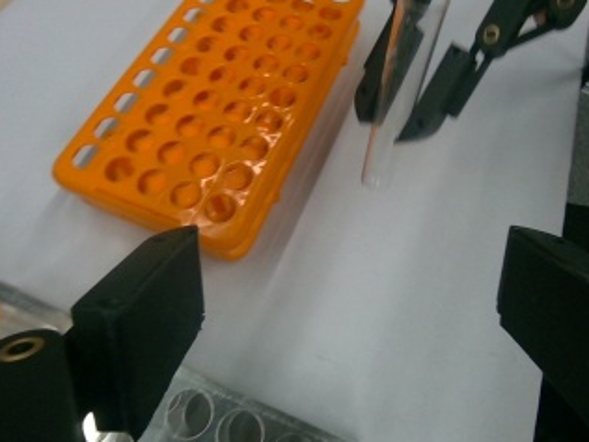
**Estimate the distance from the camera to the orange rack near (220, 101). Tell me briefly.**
26.9cm.

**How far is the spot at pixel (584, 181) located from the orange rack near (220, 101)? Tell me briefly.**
Close to 116.1cm.

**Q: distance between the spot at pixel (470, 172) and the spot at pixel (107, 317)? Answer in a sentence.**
I'd say 29.4cm.

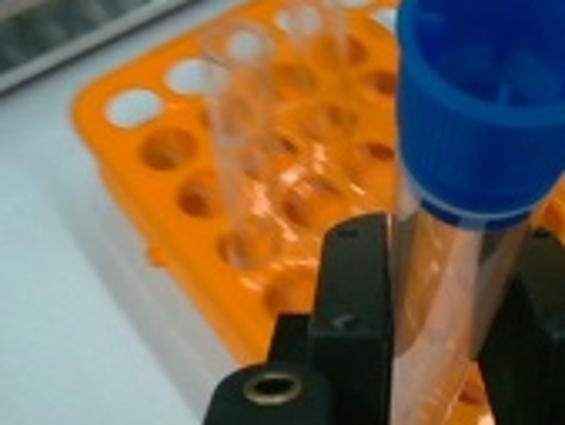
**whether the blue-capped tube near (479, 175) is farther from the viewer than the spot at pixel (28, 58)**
nope

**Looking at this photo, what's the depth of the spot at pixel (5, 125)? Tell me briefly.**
Maybe 30.8cm.

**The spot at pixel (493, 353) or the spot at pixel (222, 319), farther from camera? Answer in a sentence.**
I'd go with the spot at pixel (222, 319).

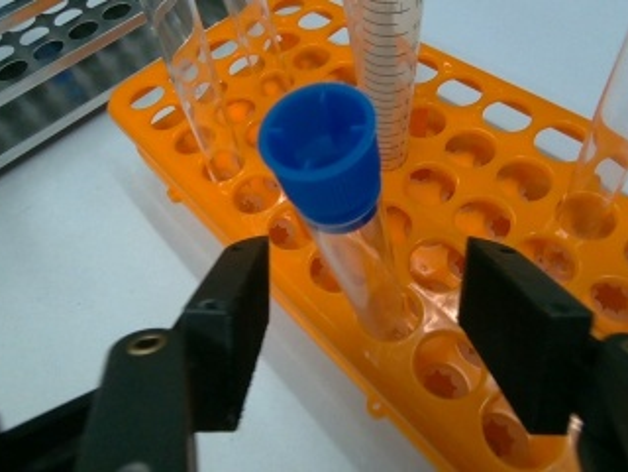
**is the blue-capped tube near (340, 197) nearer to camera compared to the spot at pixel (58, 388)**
yep

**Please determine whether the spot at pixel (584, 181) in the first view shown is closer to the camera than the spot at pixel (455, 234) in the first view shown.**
nope

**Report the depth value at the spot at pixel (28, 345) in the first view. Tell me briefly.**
Around 6.7cm.

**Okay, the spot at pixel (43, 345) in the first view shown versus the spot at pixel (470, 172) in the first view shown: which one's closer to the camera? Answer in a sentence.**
The spot at pixel (43, 345) in the first view shown is nearer.

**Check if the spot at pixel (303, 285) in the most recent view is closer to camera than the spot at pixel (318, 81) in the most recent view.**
yep

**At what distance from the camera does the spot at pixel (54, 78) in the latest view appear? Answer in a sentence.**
Its depth is about 26.6cm.

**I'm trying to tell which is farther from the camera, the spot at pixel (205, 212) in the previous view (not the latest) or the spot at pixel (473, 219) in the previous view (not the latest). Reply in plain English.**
The spot at pixel (205, 212) in the previous view (not the latest), I'd say.

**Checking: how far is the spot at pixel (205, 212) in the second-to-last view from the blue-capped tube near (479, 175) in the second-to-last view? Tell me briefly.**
Estimated: 16.5cm.

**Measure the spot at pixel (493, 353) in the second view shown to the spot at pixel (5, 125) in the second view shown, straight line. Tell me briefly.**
About 26.5cm.

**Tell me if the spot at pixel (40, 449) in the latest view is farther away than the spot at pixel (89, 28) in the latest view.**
nope

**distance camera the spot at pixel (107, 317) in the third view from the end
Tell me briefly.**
Close to 6.5cm.

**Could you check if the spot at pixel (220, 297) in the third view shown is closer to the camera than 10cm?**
yep

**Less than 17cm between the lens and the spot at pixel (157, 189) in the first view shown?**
nope

